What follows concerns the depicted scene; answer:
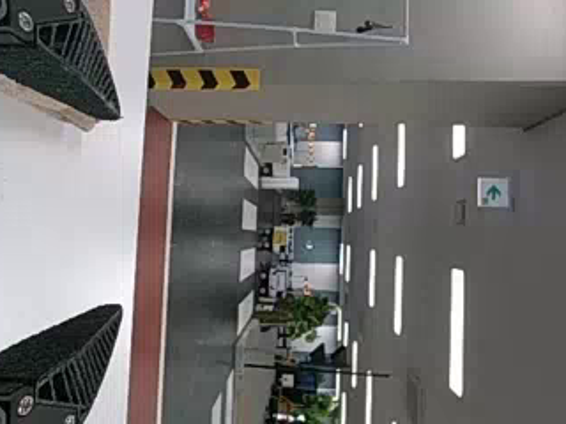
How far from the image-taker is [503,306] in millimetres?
3124

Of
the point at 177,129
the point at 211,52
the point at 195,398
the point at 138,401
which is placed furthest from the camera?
the point at 195,398

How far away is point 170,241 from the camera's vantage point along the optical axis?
3.27 meters

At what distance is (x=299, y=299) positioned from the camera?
9.42 meters

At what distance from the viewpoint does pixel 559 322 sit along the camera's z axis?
2.45 meters

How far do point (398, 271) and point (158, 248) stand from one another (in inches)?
181.89

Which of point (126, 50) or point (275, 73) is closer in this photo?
point (126, 50)

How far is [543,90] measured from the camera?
86.07 inches

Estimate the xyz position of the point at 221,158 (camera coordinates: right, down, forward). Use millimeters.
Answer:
(-816, -717, 5083)

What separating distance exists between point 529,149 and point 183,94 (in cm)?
246.9

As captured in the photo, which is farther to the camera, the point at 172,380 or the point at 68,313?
the point at 172,380

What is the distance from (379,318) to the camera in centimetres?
801.7

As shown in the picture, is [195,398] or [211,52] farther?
[195,398]

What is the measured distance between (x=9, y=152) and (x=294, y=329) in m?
8.93

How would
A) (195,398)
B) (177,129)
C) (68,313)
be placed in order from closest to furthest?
(68,313) < (177,129) < (195,398)

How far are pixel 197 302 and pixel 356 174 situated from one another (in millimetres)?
7605

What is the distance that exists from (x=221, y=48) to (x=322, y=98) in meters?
0.68

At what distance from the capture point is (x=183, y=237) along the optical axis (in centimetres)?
358.8

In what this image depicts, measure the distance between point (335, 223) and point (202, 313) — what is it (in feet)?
24.76

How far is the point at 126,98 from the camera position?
1.873 ft

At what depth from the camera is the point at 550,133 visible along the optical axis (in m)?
2.59

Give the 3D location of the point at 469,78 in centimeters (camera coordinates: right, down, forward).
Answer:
(101.1, -72.6, 210.2)

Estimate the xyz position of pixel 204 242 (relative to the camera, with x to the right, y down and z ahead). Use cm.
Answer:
(-90.0, 35.2, 435.4)
